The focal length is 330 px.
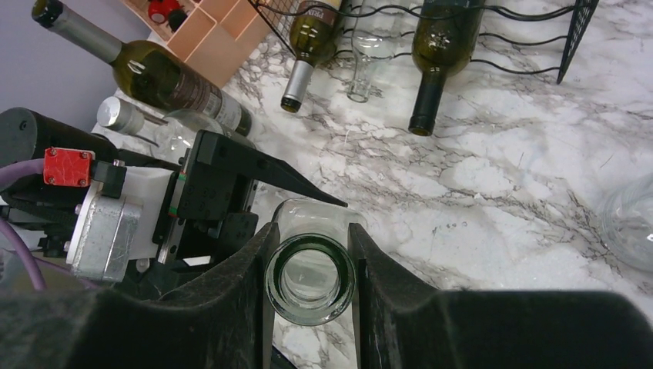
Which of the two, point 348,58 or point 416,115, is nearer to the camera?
point 416,115

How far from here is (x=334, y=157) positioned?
48.5 cm

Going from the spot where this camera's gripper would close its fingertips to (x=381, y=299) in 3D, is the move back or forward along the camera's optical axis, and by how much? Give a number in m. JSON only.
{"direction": "back", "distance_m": 0.115}

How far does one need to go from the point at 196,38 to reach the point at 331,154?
0.31 metres

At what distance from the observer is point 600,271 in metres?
0.34

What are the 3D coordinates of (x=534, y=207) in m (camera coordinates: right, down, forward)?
(0.235, 0.024, 0.378)

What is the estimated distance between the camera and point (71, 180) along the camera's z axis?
16.5cm

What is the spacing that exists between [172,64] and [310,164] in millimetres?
220

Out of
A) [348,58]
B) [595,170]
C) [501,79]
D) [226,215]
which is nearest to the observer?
[226,215]

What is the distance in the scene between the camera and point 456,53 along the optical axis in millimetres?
383

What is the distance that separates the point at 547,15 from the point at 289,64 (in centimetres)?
36.8

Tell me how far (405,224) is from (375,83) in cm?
21.1

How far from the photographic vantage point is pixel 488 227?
1.284 feet

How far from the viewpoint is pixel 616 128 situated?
1.200ft

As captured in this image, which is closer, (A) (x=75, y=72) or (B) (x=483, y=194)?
(B) (x=483, y=194)

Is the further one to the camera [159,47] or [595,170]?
[159,47]

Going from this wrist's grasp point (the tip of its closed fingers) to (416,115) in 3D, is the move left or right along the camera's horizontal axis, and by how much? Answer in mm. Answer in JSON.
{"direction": "right", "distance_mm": 108}

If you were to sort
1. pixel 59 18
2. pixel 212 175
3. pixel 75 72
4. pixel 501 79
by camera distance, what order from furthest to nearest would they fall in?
1. pixel 75 72
2. pixel 501 79
3. pixel 59 18
4. pixel 212 175

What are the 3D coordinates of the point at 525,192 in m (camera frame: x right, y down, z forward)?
(0.229, 0.007, 0.385)

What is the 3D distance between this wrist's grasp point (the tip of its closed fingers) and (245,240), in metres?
0.16

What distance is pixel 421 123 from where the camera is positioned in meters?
0.39

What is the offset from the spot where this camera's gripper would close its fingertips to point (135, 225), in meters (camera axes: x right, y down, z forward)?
(-0.097, 0.002, 0.027)

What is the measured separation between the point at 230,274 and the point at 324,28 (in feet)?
1.47

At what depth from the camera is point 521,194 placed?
386mm

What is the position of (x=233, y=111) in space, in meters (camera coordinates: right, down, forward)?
(-0.142, -0.114, 0.502)

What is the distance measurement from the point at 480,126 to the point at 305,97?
0.26m

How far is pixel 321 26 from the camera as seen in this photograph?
457 mm
